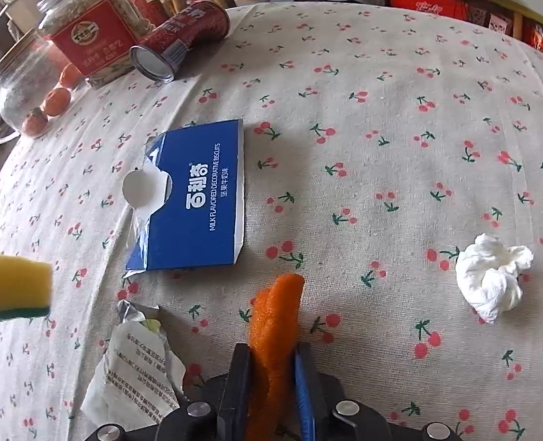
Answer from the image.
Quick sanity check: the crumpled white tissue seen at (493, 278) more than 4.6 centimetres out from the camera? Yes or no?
Yes.
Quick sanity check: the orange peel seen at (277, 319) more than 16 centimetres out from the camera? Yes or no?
No.
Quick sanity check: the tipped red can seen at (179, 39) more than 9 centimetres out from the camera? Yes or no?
Yes.
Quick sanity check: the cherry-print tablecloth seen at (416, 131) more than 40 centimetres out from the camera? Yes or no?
No.
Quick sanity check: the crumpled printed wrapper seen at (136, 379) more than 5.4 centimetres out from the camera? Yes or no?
Yes.
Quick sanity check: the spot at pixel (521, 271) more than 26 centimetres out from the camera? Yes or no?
No.
